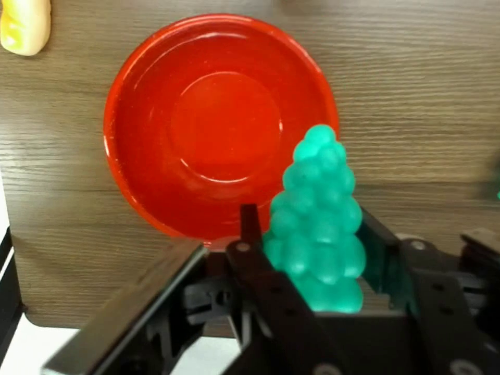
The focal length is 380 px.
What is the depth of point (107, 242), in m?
0.355
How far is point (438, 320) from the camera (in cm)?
8.5
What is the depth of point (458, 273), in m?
0.119
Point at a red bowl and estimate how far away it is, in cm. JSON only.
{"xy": [222, 120], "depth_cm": 30.9}
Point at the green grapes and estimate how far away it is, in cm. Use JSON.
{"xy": [318, 224], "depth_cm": 14.7}
